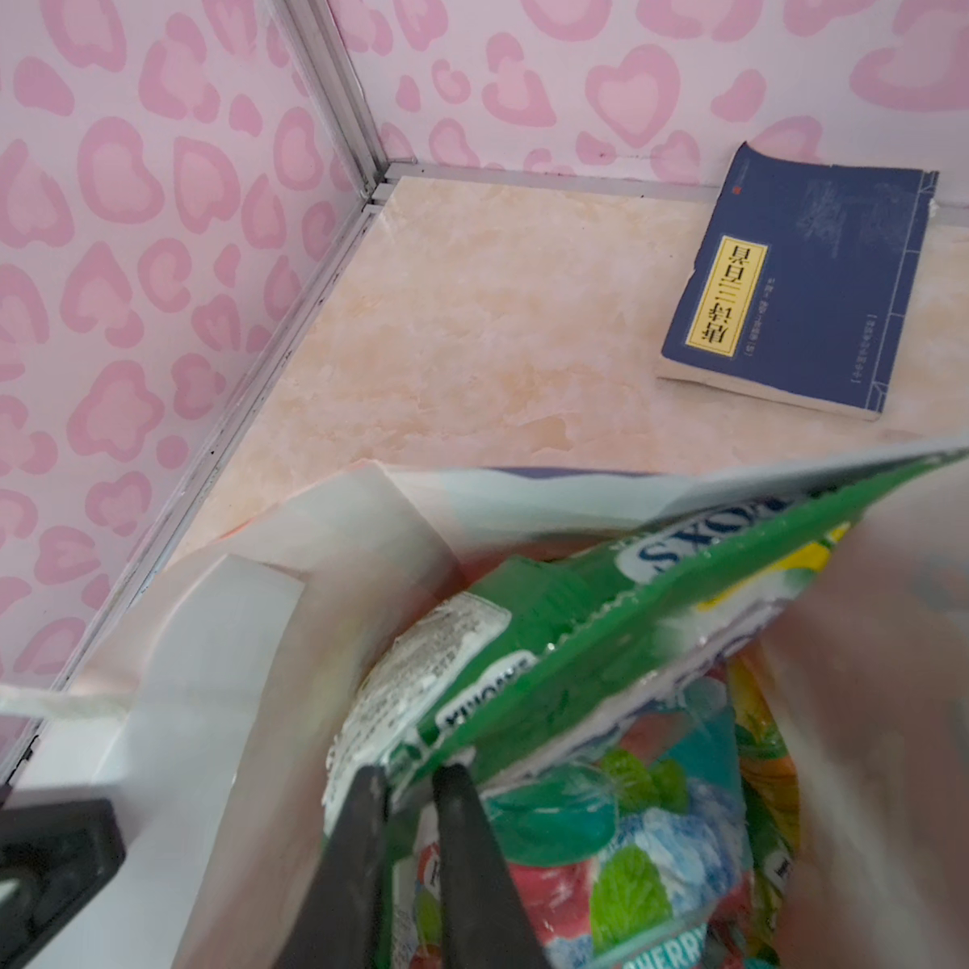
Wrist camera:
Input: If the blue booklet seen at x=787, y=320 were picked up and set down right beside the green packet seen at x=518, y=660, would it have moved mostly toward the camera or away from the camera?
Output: Toward the camera
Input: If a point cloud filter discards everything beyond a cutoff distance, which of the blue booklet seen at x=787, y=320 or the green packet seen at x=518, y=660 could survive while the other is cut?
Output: The green packet
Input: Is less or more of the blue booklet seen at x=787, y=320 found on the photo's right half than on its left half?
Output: More
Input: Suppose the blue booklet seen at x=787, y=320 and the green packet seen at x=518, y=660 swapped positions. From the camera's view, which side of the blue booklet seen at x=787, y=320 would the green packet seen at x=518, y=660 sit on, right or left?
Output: Right
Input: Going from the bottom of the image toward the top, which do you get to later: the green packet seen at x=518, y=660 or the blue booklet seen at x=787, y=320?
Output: The blue booklet
